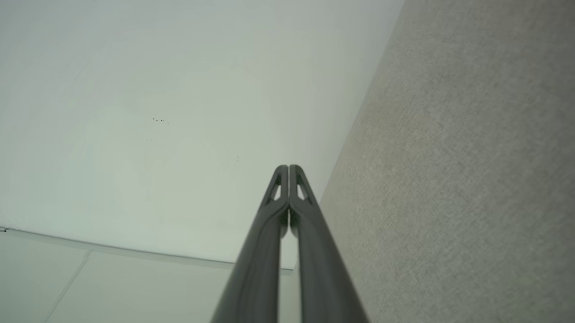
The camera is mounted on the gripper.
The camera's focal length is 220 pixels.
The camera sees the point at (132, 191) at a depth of 0.756 m.
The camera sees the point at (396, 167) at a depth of 0.236 m.
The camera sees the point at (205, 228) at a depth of 0.927 m.
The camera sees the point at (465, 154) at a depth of 0.161 m.
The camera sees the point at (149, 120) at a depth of 0.633 m.
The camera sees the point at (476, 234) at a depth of 0.144 m.
